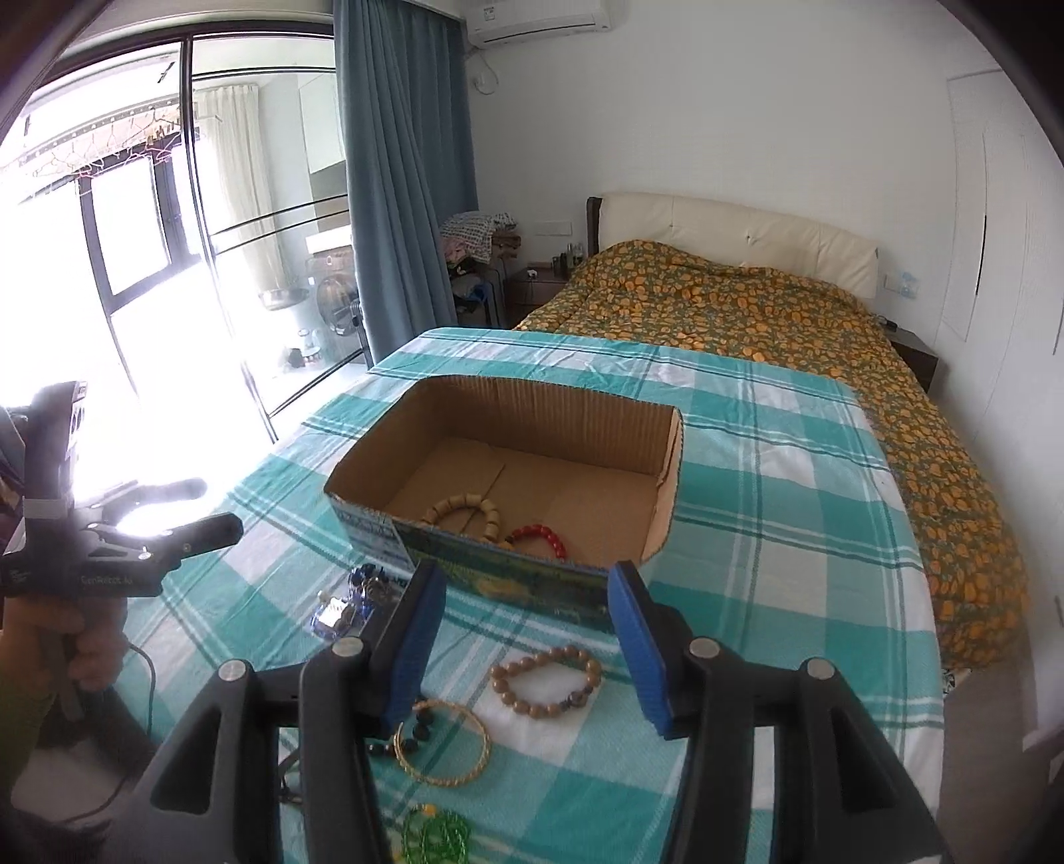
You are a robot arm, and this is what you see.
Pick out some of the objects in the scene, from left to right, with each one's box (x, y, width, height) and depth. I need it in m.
1. bed: [126, 328, 817, 536]; 0.341 m
2. cardboard box: [325, 376, 357, 253]; 0.446 m
3. black bead bracelet: [366, 695, 69, 63]; 0.246 m
4. brown wooden bead bracelet: [422, 493, 78, 50]; 0.403 m
5. brown wooden bead bracelet: [489, 645, 113, 74]; 0.274 m

